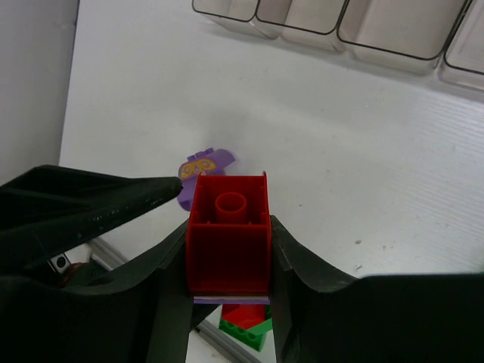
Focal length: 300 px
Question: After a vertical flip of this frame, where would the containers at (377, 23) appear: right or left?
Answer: right

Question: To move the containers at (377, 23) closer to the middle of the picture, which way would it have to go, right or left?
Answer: left

